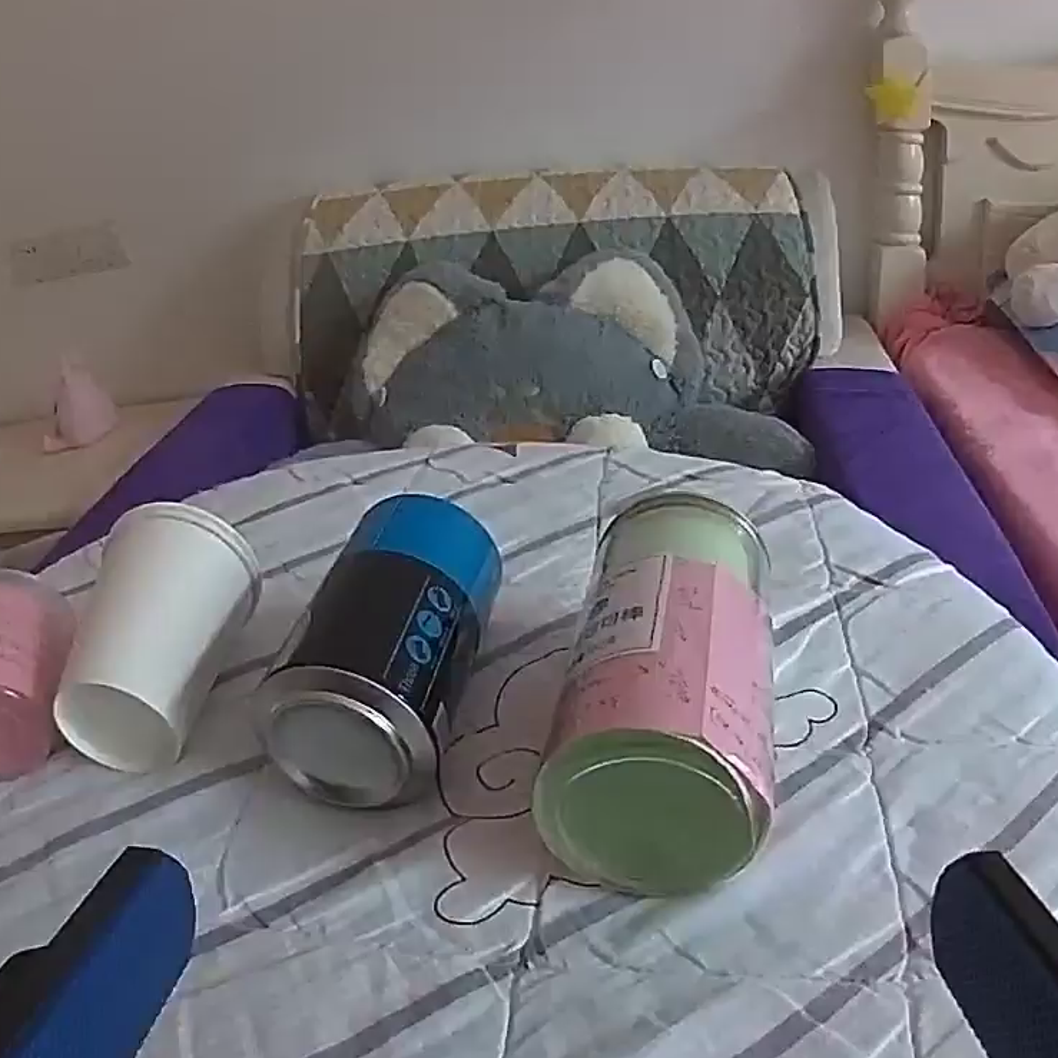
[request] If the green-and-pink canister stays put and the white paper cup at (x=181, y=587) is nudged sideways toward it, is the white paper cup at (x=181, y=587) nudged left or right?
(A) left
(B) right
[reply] B
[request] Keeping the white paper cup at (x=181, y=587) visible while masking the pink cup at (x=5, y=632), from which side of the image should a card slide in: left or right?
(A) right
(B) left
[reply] B
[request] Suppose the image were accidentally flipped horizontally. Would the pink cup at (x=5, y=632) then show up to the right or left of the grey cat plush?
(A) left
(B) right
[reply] B
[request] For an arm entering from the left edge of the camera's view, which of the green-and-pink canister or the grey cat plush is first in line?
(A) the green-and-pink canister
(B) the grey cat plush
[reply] B
